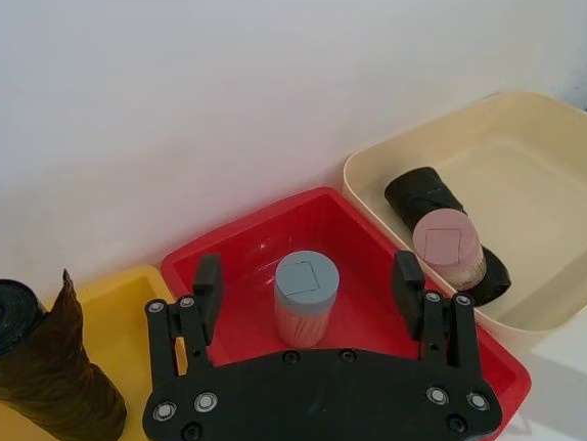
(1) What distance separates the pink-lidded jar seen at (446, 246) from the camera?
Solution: approximately 34.9cm
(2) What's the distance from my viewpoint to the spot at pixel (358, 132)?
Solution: approximately 41.9cm
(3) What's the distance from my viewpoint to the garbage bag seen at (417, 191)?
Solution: approximately 45.0cm
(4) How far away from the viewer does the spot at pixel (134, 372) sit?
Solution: approximately 34.0cm
